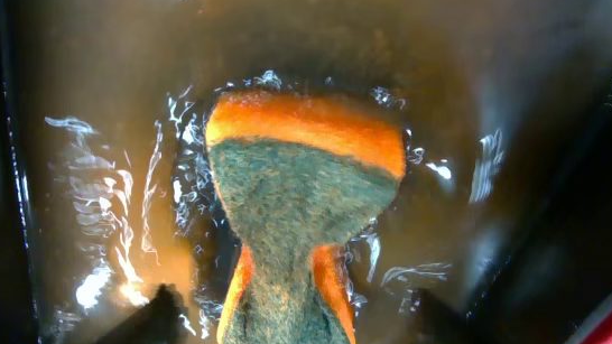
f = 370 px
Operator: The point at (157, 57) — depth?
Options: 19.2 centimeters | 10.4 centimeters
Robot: 10.4 centimeters
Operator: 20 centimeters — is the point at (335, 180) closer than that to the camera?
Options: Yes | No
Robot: Yes
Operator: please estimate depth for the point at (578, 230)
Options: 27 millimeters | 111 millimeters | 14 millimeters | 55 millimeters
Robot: 111 millimeters
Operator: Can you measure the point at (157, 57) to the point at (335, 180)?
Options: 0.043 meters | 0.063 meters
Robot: 0.063 meters
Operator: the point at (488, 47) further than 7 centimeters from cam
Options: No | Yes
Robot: Yes
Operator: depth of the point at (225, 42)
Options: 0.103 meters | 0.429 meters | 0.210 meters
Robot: 0.103 meters
